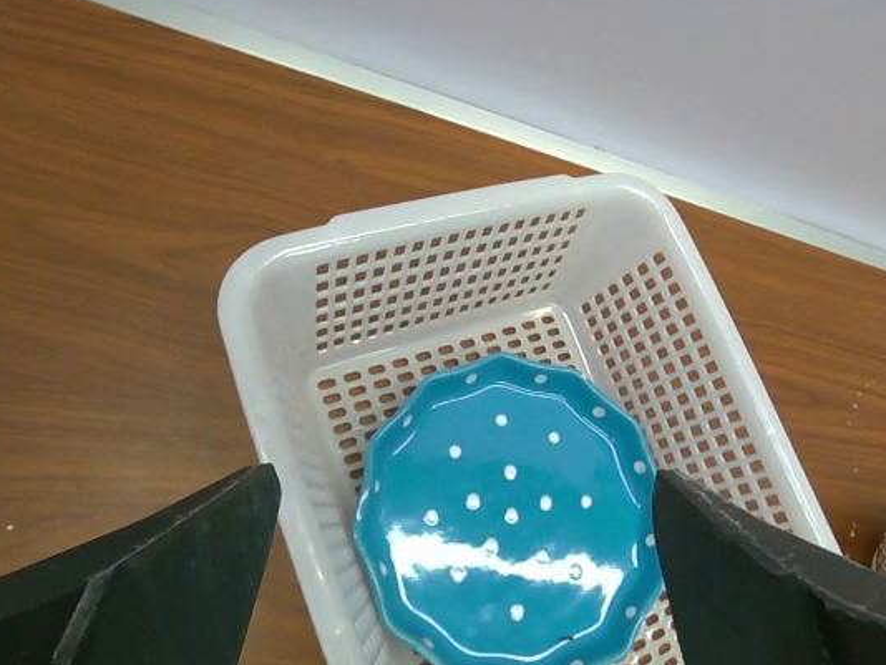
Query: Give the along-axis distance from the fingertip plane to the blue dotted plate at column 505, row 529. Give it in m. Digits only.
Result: 0.109
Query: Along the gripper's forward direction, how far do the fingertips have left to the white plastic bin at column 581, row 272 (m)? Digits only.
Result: 0.255
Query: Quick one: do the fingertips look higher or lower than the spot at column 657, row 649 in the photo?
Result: Higher.
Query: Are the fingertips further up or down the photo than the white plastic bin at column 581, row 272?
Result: Down.
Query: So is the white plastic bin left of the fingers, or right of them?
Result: right
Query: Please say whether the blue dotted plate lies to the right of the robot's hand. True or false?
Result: True.
